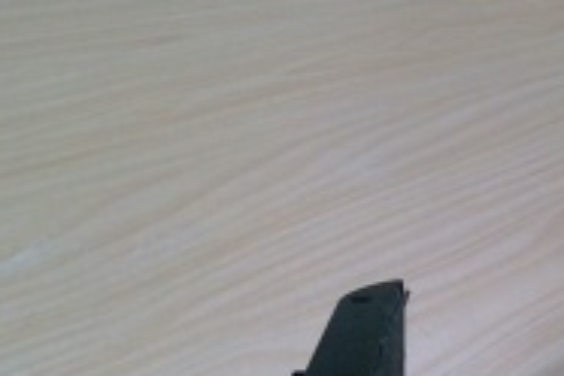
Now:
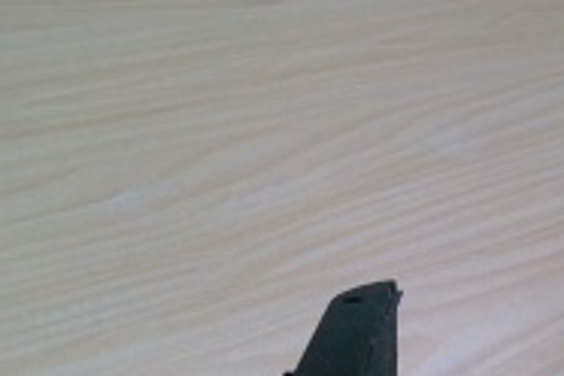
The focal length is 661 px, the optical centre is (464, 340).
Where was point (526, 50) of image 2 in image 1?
[438, 68]
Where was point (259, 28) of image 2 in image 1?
[164, 67]
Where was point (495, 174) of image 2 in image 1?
[407, 199]
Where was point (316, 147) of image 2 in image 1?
[224, 186]
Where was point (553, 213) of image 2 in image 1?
[466, 235]
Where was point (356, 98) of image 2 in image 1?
[264, 132]
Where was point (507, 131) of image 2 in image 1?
[420, 154]
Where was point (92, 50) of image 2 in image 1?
out of view
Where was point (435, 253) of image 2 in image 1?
[345, 286]
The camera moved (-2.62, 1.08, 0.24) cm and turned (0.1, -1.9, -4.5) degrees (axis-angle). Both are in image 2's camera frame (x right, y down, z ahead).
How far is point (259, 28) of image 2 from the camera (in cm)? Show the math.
Same point in image 1: (164, 67)
Lens distortion: small
Without the rotation = (164, 67) rotated by (-0.1, 1.9, 4.5) degrees = (212, 51)
Parallax in x = 212 - 259 = -47 px
Pixels from centre = 212 - 464 = -252 px
Depth = (focal length * move right - pixels from centre * move ahead) / parallax = (661 * (-2.62) - (-252) * 0.24) / (-47) = (-1731.82 - (-60.48)) / (-47) = -1671.34 / (-47) = 35.6 cm
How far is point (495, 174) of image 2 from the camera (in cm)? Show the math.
Same point in image 1: (407, 199)
Lens distortion: small
Without the rotation = (407, 199) rotated by (-0.1, 1.9, 4.5) degrees = (440, 197)
Parallax in x = 440 - 495 = -55 px
Pixels from centre = 440 - 464 = -24 px
Depth = (focal length * move right - pixels from centre * move ahead) / parallax = (661 * (-2.62) - (-24) * 0.24) / (-55) = (-1731.82 - (-5.76)) / (-55) = -1726.06 / (-55) = 31.4 cm
